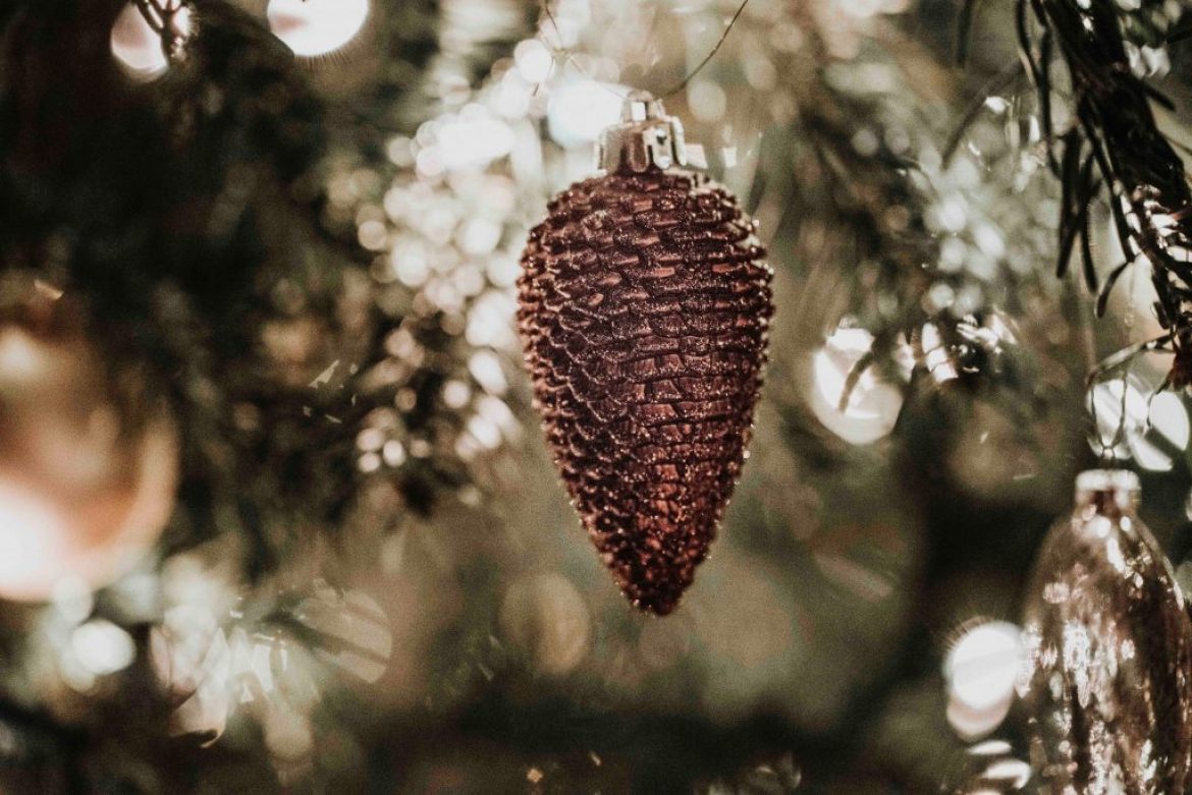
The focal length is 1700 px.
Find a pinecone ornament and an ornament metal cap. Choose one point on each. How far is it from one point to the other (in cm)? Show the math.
Pinecone ornament: at (646, 350), depth ≈ 29.5 cm
Ornament metal cap: at (642, 138), depth ≈ 30.9 cm
Offset in the image plane ≈ 3.9 cm
Depth offset = 30.9 - 29.5 = 1.4 cm
Total distance = √(offset in the image plane² + depth offset²) = √(3.9² + 1.4²) = 4.1 cm
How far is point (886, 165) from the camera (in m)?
0.457
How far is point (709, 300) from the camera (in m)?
0.297
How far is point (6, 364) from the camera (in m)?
0.461
